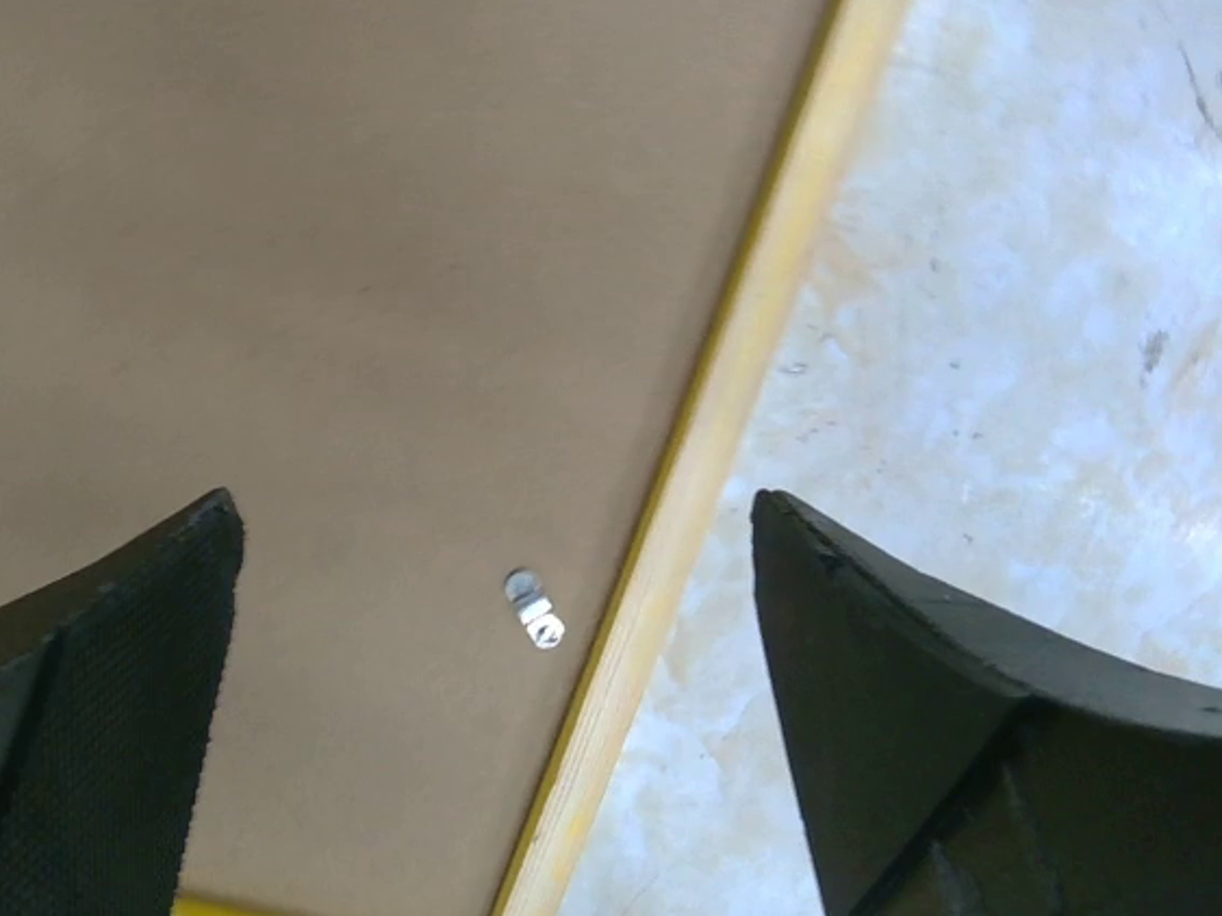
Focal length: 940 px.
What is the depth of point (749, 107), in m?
0.233
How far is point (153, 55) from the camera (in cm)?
21.8
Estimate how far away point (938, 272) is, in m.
0.256
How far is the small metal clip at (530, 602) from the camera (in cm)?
26.5
